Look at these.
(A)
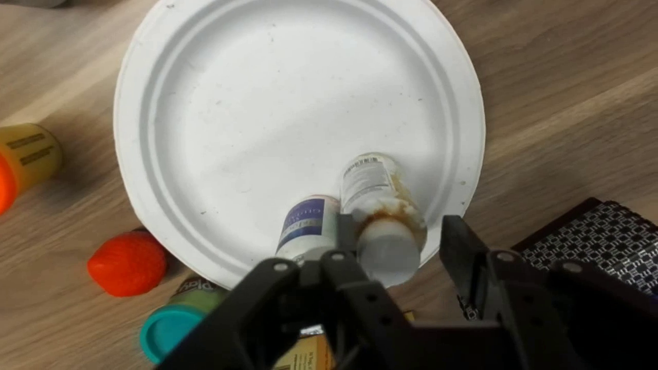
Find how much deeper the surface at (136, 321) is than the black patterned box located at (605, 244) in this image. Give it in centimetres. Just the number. 9
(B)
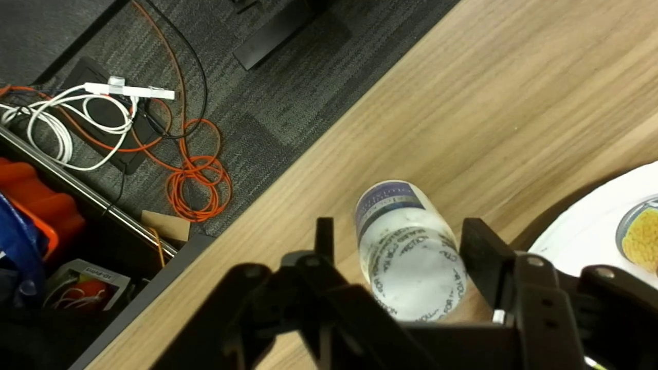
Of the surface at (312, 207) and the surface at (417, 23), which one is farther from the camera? surface at (417, 23)
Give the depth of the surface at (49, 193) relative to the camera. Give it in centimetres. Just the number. 119
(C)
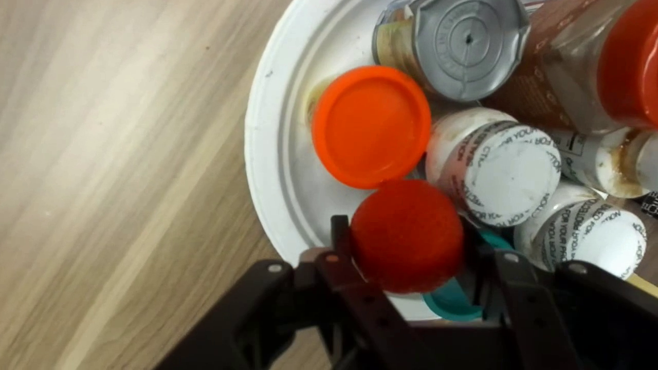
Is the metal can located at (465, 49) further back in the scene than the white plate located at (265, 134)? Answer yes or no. No
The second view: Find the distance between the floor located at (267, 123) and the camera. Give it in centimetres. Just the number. 128
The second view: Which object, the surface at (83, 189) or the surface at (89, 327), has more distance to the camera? surface at (83, 189)
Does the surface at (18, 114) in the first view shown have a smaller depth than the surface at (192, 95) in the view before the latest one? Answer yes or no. Yes
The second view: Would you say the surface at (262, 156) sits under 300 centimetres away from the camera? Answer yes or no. Yes
